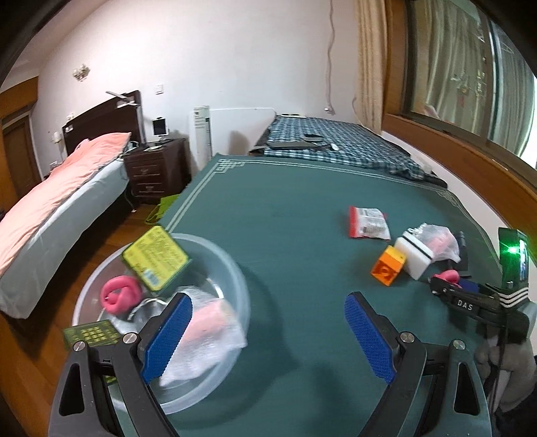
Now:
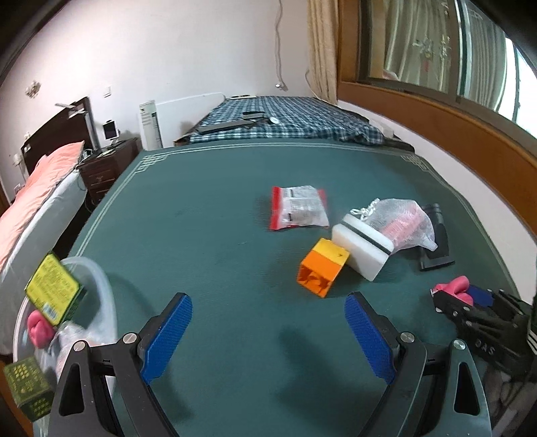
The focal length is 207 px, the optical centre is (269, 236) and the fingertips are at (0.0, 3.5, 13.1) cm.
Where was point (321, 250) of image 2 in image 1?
[390, 253]
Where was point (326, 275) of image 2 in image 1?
[394, 269]
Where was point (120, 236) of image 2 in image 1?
[217, 224]
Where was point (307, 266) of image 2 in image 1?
[383, 261]
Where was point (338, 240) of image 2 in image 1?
[399, 247]
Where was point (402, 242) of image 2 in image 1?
[437, 255]
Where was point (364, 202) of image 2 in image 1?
[413, 224]
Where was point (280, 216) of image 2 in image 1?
[357, 228]
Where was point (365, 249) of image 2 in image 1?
[418, 255]
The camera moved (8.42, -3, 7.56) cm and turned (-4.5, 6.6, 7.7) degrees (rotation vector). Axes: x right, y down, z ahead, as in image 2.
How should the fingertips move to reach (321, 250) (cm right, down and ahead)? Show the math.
Same point in image 1: (390, 253)
Lens distortion: too large to triangulate
Depth by eye ≈ 18.1 cm
Right of the camera ≈ 4.7 cm
Down from the camera ≈ 1.2 cm
From the fingertips = (right, down, depth) − fingertips = (4.7, 1.2, 18.1) − (0.0, 3.5, 13.1) = (4.7, -2.3, 5.0) cm
Between the fingers? no
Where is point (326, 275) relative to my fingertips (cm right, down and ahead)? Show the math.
Same point in image 1: (394, 269)
Lens distortion: too large to triangulate
Depth by eye ≈ 16.3 cm
Right of the camera ≈ 4.6 cm
Down from the camera ≈ 3.2 cm
From the fingertips = (right, down, depth) − fingertips = (4.6, 3.2, 16.3) − (0.0, 3.5, 13.1) = (4.6, -0.3, 3.2) cm
Between the fingers? no
